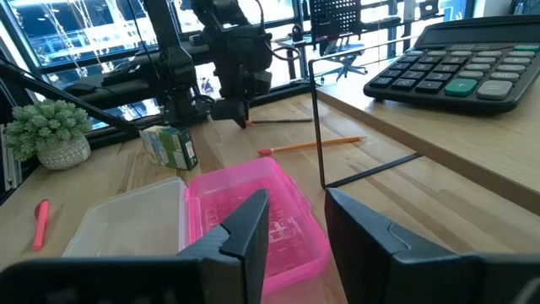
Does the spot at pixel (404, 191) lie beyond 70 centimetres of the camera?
no
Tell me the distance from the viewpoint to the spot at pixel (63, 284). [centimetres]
Approximately 3.6 centimetres.
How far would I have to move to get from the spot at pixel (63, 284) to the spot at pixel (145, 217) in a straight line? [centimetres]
Straight line: 39.5 centimetres.
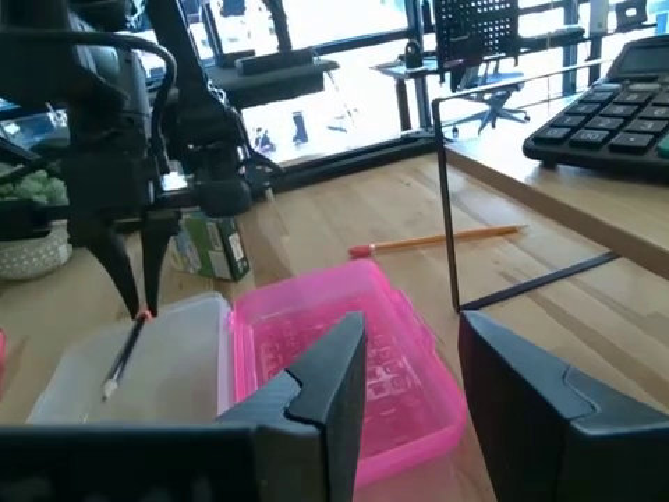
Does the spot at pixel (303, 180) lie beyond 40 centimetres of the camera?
yes
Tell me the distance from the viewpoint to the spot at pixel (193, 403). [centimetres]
Approximately 34.5 centimetres.
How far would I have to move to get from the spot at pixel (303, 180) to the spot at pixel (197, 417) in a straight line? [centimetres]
Straight line: 49.4 centimetres.
